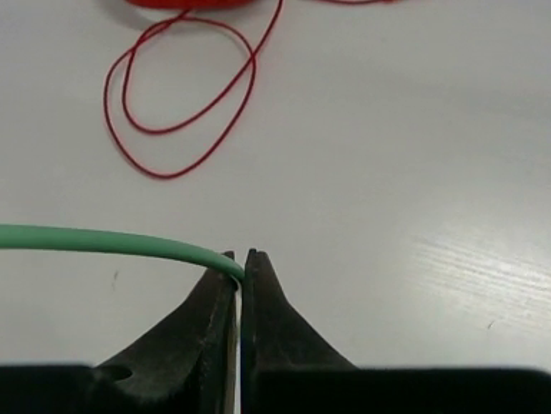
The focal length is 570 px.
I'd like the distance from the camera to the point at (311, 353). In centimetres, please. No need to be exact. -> 8 cm
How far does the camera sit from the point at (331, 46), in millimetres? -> 430 mm
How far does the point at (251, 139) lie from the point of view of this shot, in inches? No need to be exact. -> 16 in
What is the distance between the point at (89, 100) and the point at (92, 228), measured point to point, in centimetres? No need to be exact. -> 11 cm
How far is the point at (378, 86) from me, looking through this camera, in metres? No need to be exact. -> 0.41 m
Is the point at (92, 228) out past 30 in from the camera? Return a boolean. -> false
